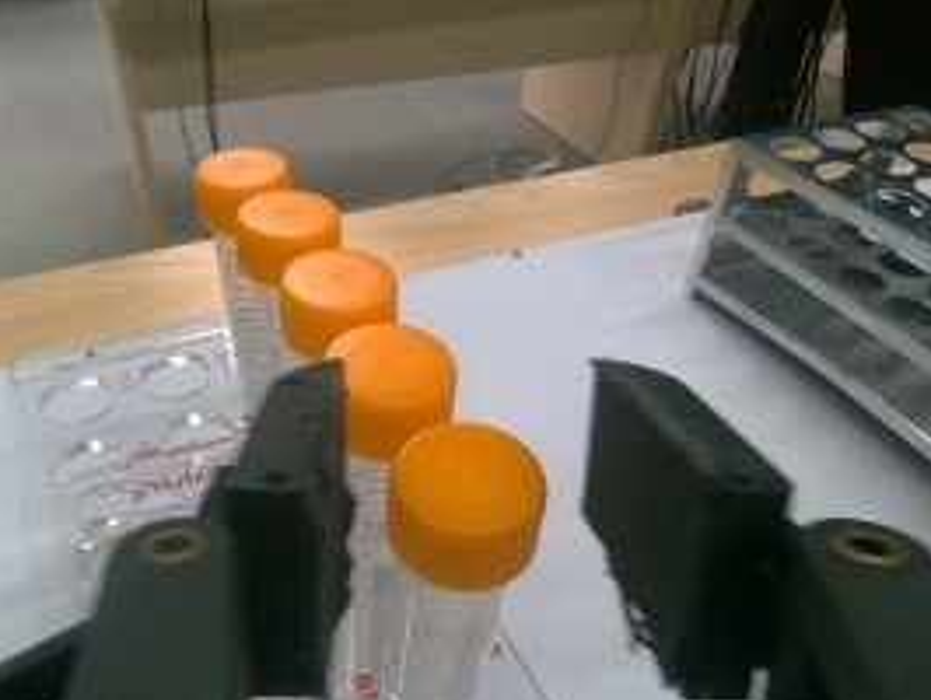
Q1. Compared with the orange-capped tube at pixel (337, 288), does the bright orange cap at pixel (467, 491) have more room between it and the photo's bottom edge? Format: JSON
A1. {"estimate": "no"}

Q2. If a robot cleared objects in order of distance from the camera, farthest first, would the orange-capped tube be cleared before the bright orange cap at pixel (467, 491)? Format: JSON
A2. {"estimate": "yes"}

